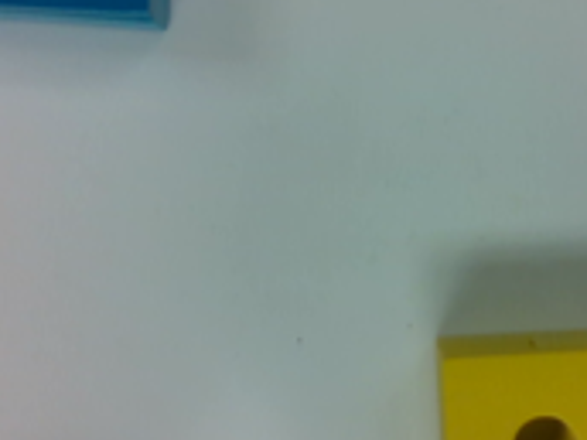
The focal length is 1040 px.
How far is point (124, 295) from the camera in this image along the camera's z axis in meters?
0.30

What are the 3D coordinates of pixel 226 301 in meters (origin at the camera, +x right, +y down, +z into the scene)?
(-0.018, 0.023, 0.295)

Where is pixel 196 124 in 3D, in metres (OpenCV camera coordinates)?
(-0.027, -0.026, 0.292)

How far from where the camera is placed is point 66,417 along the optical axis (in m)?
0.30

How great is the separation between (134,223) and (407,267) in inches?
3.02

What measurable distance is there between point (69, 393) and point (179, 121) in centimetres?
8.2

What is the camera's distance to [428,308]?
0.953 ft

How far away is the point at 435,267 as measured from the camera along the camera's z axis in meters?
0.29

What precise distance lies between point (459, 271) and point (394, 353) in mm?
29

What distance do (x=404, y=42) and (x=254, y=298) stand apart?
0.270 feet

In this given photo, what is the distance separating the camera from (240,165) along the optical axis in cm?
29.2

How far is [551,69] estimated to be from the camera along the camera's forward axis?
0.930 feet

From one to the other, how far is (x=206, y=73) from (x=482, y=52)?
0.08 metres

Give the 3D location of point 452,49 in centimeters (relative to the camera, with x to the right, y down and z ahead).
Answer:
(4.4, -4.7, 28.5)

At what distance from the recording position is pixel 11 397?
30.1 cm

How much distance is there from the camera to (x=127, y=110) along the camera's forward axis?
0.963 feet

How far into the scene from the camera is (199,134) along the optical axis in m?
0.29
